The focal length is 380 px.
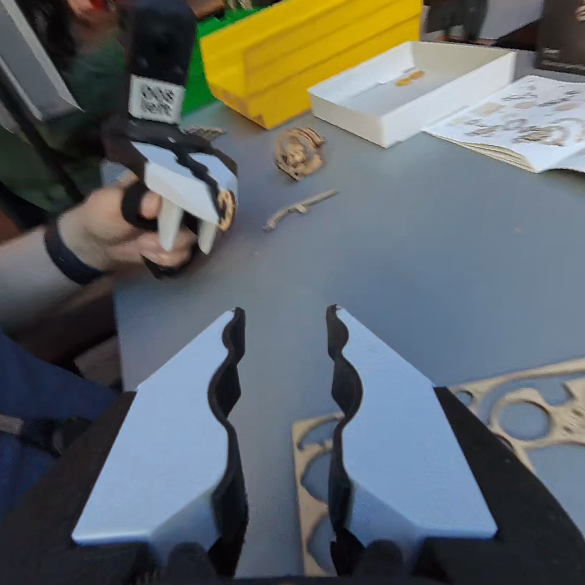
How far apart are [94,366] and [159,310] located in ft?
0.848

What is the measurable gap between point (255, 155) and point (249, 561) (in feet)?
1.599

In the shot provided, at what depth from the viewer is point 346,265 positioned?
0.318 metres

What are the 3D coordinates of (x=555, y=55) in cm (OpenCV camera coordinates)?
(28.8, -25.3, 45.9)

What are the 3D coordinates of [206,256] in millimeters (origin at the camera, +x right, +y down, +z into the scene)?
(-87, -32, 390)

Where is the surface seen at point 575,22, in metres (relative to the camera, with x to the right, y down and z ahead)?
(0.285, -0.266, 0.428)

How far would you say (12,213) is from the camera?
41.23 inches

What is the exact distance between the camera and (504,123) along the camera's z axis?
406mm

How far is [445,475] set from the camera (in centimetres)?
6.8

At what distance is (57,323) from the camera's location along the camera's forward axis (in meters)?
0.525

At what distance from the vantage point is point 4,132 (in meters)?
1.001

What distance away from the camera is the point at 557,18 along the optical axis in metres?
0.442

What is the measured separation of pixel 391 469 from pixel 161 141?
29.2cm

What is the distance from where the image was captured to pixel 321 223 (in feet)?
1.232

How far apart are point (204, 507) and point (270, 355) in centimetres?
20.5

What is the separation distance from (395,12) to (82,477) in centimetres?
69.0

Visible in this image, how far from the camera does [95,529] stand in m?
0.058

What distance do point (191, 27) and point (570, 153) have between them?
315 millimetres
